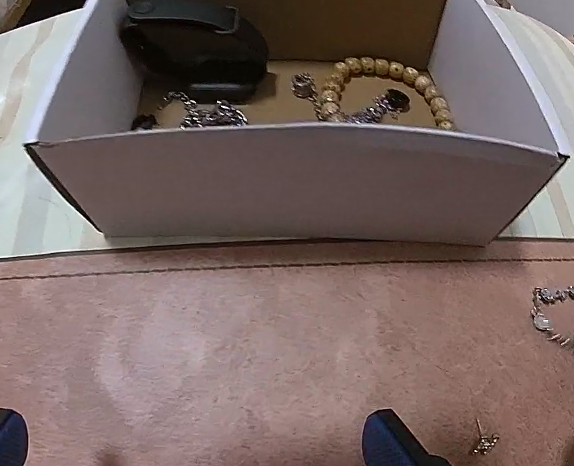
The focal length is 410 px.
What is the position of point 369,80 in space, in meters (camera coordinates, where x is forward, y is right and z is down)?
(0.218, 0.050, -0.086)

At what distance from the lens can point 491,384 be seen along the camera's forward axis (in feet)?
0.49

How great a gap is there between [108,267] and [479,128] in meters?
0.18

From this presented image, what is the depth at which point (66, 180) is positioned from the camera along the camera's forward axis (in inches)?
5.07

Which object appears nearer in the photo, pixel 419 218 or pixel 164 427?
pixel 164 427

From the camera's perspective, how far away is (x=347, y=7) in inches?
7.54

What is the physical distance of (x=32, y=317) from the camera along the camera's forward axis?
152 mm

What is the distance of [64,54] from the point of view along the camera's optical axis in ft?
0.42

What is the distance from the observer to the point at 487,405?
0.14 metres

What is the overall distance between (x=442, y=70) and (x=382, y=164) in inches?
4.78

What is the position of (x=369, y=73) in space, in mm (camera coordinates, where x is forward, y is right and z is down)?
(220, 51, -91)

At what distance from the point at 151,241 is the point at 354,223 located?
8.6 cm

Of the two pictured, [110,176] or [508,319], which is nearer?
[110,176]

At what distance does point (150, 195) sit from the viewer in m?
0.14

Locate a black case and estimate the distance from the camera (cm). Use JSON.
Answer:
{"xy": [192, 44], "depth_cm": 17.9}

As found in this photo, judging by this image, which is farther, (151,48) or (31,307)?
(151,48)

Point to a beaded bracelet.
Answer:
(382,91)

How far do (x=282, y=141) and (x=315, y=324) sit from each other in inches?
2.97

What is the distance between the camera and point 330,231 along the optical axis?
0.544 feet
